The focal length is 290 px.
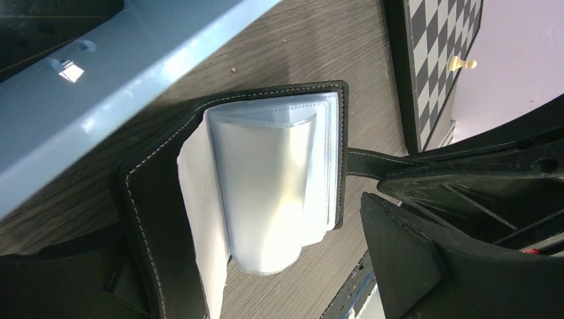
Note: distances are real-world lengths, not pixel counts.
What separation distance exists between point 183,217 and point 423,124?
0.381m

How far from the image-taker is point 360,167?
0.180 meters

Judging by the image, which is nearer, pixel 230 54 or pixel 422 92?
pixel 230 54

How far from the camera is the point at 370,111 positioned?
11.77 inches

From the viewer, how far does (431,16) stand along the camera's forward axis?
0.308 m

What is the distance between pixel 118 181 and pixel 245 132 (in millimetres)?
59

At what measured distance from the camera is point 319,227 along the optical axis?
170mm

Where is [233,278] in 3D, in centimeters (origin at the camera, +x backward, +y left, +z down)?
(-19.6, 3.3, 8.1)

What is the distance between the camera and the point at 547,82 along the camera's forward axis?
53.9 centimetres

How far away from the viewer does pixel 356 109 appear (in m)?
0.271

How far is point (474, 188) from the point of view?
0.165 m

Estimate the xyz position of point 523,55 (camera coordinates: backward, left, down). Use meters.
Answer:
(-0.538, -0.458, -0.198)

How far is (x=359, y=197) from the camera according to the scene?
0.336 m

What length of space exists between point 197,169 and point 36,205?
0.186ft

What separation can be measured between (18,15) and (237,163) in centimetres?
8.6

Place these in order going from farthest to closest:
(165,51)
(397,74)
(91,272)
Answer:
1. (397,74)
2. (91,272)
3. (165,51)

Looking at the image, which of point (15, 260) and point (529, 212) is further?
point (529, 212)

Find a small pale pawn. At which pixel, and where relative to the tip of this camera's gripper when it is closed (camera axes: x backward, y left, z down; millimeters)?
[461,64], offset (-269, -267, -160)
